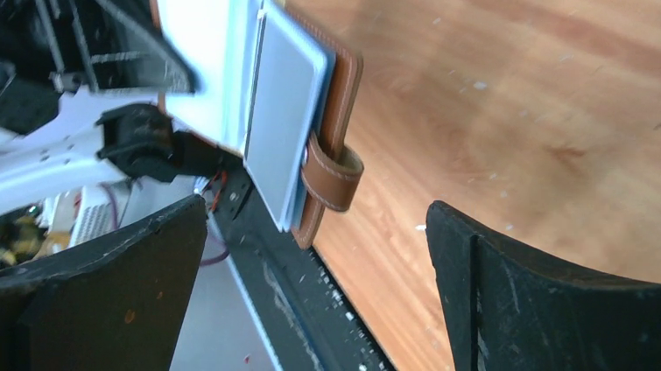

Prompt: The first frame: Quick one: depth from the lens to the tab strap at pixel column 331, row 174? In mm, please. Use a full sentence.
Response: By my estimate, the tab strap at pixel column 331, row 174 is 146 millimeters from the camera.

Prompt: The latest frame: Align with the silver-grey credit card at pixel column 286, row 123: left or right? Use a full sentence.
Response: To reach the silver-grey credit card at pixel column 286, row 123, the hand has to go left.

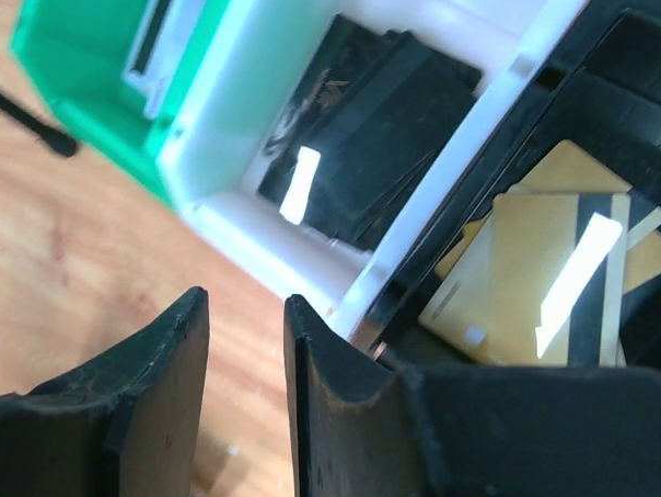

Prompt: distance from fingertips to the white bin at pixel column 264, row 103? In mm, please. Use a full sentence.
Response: The gap from the gripper tips to the white bin at pixel column 264, row 103 is around 138 millimeters.

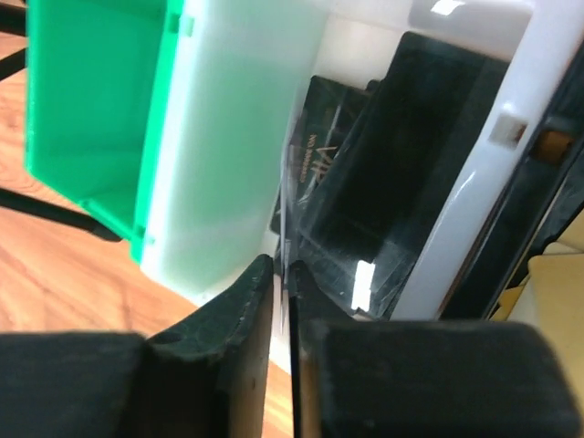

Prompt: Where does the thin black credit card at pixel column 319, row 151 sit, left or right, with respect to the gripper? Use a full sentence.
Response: Relative to the end effector, the thin black credit card at pixel column 319, row 151 falls on the right.

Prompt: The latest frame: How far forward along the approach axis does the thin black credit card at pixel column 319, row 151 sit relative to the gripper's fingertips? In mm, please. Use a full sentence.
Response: The approach depth from the fingertips to the thin black credit card at pixel column 319, row 151 is about 66 millimeters.

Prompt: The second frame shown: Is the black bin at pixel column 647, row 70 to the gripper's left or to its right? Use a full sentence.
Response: In the photo, the black bin at pixel column 647, row 70 is found to the right of the gripper.

